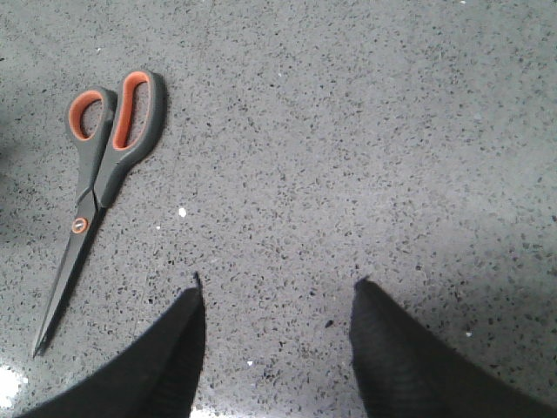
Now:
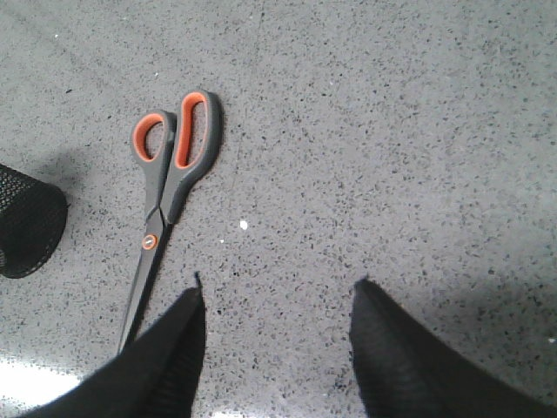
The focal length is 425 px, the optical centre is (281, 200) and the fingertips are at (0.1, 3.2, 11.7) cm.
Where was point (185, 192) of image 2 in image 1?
[122, 175]
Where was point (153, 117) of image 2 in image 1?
[92, 95]
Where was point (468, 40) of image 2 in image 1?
[413, 44]
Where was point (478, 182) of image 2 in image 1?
[412, 181]
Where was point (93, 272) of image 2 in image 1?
[16, 254]
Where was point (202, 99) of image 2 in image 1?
[146, 80]
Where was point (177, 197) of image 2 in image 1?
[112, 179]
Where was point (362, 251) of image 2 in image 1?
[299, 243]
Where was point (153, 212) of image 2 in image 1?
[86, 194]
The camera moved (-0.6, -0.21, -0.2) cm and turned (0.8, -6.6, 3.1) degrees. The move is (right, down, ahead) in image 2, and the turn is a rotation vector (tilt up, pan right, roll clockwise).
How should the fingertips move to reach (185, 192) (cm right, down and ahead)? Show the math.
Match in image 1: (122, 175)
Lens distortion: small, but there's too little parallax to triangulate reliably
Estimated depth ~ 30.2 cm
Right of the camera = (x - centre x) * depth / focal length = (185 - 281) * 30.2 / 425 = -6.8 cm
Down from the camera = (y - centre y) * depth / focal length = (192 - 200) * 30.2 / 425 = -0.6 cm
From the fingertips = (right, down, depth) - fingertips = (-6.8, -0.6, 30.2) - (0.1, 3.2, 11.7) = (-6.9, -3.8, 18.5) cm
Between the fingers? no
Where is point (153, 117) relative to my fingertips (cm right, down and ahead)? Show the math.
Match in image 1: (92, 95)
Lens distortion: small
Without the rotation = (92, 95) rotated by (-0.8, 6.6, -3.1) degrees = (144, 114)
Parallax in x = 144 - 153 = -9 px, too small to triangulate
Estimated depth ~ 33.8 cm
Right of the camera = (x - centre x) * depth / focal length = (153 - 281) * 33.8 / 425 = -10.2 cm
Down from the camera = (y - centre y) * depth / focal length = (117 - 200) * 33.8 / 425 = -6.6 cm
From the fingertips = (right, down, depth) - fingertips = (-10.2, -6.6, 33.8) - (0.1, 3.2, 11.7) = (-10.3, -9.8, 22.1) cm
Between the fingers? no
